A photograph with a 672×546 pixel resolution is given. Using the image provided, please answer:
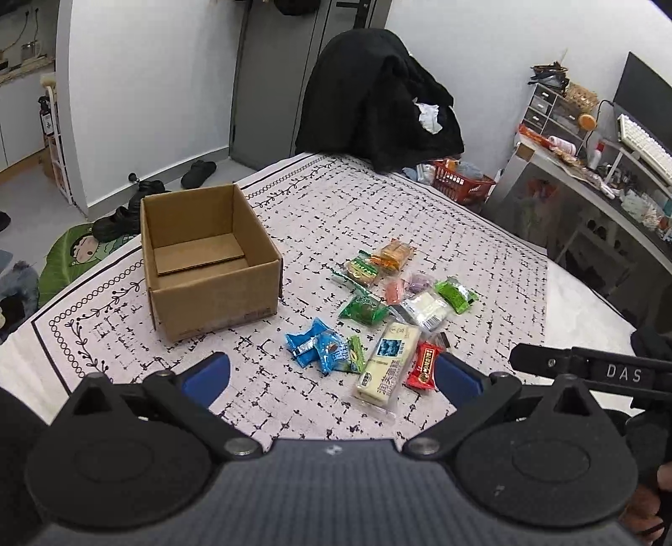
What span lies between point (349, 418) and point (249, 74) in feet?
5.412

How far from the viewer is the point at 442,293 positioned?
0.471m

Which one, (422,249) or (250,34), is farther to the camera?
(250,34)

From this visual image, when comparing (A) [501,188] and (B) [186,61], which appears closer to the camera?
(A) [501,188]

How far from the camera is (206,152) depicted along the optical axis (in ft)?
5.011

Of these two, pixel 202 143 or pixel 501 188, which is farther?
pixel 202 143

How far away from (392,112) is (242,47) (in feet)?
3.736

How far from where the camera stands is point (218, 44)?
3.725ft

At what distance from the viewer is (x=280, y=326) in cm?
39.7

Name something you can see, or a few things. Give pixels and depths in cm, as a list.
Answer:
- cloth (461, 218): 67.6 cm

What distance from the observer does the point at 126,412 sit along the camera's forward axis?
61mm

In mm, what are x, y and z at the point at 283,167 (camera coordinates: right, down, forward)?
(-114, -261, 688)

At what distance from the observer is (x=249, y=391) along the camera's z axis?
1.053 ft

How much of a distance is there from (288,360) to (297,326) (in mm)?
55

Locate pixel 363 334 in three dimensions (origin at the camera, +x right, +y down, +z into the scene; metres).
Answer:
(0.040, 0.071, 0.399)

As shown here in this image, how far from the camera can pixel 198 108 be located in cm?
130.2

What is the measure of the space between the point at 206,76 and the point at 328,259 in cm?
135.7

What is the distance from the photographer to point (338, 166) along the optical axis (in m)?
0.736
